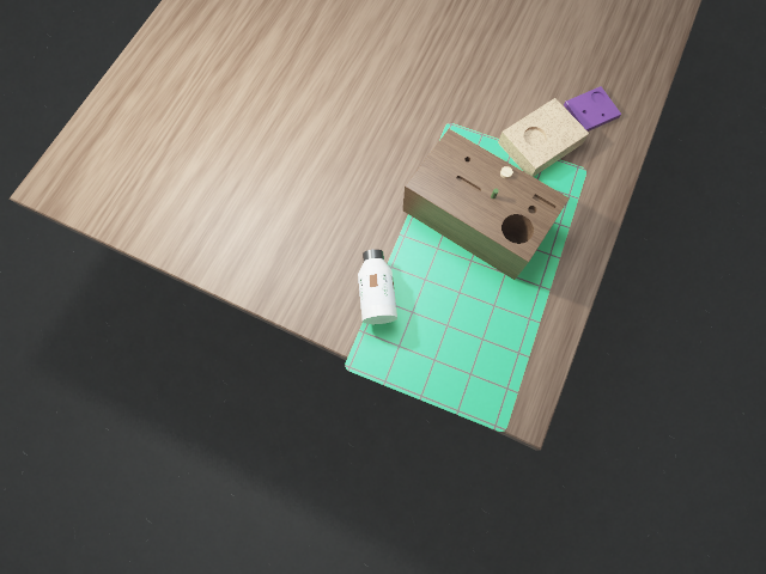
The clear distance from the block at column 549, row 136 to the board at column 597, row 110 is 0.6 inches.
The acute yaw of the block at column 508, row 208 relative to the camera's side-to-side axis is 35°.
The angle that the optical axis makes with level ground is 72°.
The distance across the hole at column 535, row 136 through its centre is 1.4 inches.
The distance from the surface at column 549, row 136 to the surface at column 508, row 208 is 6.8 inches.
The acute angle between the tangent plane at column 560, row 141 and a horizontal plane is 1°.
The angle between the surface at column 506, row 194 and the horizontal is 0°.
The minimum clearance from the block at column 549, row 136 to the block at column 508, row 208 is 1.7 inches.
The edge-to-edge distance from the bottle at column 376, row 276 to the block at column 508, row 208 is 3.2 inches.
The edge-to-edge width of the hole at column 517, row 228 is 1.7 inches.
